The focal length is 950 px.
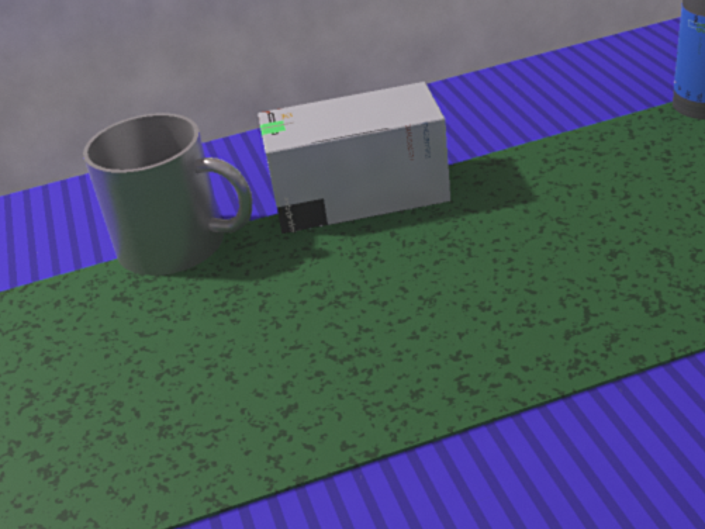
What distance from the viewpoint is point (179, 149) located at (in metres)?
0.712

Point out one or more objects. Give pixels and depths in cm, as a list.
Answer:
- mug (163, 196): 65.1 cm
- box (356, 156): 68.3 cm

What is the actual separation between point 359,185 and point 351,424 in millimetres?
213

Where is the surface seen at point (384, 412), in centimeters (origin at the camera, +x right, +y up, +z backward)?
(1.9, -8.6, -55.0)

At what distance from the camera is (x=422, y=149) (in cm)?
68.9

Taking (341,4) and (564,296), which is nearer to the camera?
(564,296)

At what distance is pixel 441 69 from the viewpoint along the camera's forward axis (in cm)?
113.2

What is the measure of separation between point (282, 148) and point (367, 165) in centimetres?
6.4

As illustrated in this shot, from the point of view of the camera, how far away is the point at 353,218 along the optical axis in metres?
0.713

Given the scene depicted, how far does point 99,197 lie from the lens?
66.8 centimetres

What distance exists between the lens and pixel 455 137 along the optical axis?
0.802 meters

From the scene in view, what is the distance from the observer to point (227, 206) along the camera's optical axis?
75.7cm

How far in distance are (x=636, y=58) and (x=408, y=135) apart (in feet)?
1.016

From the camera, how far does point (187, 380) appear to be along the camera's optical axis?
593 millimetres

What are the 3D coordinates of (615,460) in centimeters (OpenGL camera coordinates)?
(14.0, -10.4, -50.6)

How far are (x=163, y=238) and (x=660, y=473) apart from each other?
363 mm
